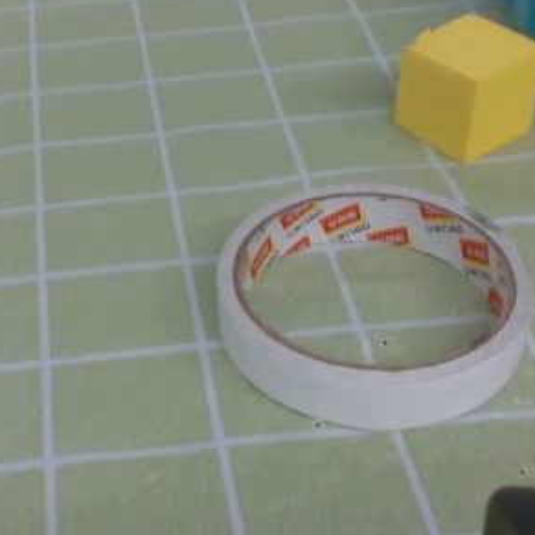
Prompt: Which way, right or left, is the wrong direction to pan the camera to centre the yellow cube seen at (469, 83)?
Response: left

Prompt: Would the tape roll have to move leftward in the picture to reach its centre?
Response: yes

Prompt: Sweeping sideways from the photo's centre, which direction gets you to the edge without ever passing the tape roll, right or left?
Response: left

